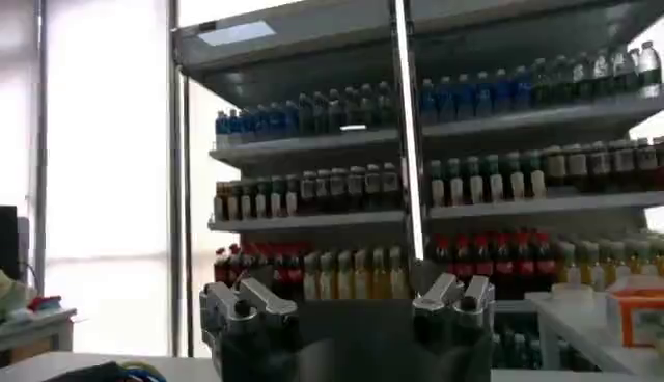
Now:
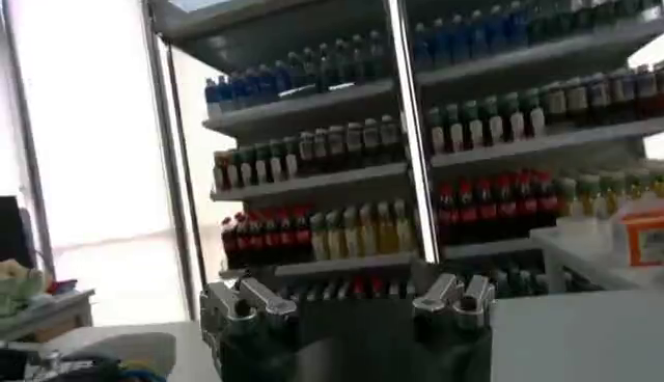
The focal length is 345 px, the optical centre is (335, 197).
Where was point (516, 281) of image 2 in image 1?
[510, 345]
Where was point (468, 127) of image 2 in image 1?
[468, 182]
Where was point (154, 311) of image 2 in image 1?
[136, 336]
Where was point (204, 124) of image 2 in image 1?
[211, 153]
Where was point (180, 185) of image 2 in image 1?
[180, 211]
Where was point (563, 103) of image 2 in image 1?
[564, 167]
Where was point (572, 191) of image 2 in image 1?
[570, 257]
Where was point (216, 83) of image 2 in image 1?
[227, 116]
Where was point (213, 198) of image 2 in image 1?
[210, 227]
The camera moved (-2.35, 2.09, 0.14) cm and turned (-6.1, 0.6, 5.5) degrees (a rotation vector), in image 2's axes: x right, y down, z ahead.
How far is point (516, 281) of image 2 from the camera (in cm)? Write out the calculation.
Same point in image 1: (510, 345)
Lens distortion: small
Corrected for the turn = (510, 345) rotated by (6.1, -0.6, -5.5) degrees = (510, 286)
Shift in x = 510 - 516 = -6 px, too small to triangulate
Depth by eye: about 127.3 cm
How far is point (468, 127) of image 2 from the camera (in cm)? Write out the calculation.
Same point in image 1: (468, 182)
Lens distortion: small
Corrected for the turn = (468, 182) rotated by (6.1, -0.6, -5.5) degrees = (462, 132)
Shift in x = 462 - 468 = -6 px, too small to triangulate
Depth by eye: about 135.2 cm
